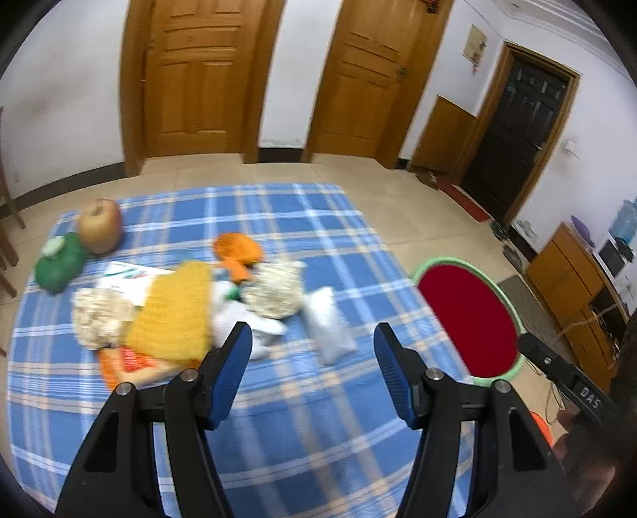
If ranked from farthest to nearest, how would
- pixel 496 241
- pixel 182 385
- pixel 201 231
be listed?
1. pixel 496 241
2. pixel 201 231
3. pixel 182 385

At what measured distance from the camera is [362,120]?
1.93 meters

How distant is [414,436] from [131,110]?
1911 mm

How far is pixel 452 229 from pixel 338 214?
163.7 centimetres

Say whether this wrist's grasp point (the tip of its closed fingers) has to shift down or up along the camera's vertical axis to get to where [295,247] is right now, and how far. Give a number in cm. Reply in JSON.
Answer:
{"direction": "up", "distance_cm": 5.5}

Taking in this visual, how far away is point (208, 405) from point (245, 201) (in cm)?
34.0

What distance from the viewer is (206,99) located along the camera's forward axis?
1.33 meters

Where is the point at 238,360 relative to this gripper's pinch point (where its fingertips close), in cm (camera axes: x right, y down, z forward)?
(-3.2, 0.6, -3.6)

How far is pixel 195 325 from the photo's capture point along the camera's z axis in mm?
146

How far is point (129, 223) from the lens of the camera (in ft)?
0.90

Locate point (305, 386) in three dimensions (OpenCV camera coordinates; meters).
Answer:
(-0.009, 0.106, 0.192)

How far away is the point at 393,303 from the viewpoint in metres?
0.28

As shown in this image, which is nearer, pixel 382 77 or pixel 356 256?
pixel 356 256

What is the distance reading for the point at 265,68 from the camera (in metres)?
1.16

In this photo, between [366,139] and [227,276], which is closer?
[227,276]

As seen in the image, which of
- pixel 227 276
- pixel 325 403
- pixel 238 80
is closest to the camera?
pixel 325 403

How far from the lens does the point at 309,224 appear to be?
1.156ft

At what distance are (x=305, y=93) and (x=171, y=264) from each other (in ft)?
5.38

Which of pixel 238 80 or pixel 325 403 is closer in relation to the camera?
pixel 325 403

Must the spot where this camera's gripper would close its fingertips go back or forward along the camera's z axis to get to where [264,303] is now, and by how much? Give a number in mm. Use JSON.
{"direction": "forward", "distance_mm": 70}

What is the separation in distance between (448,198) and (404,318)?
230.6cm

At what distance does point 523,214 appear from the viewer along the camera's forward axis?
5.732ft

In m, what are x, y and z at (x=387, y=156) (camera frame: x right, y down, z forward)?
(0.697, -1.039, 2.148)

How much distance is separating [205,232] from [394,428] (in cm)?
31.0

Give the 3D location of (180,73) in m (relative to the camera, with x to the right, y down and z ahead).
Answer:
(-0.933, -1.313, 1.109)

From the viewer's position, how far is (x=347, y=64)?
1.46 meters

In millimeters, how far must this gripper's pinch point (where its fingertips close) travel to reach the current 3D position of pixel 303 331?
107
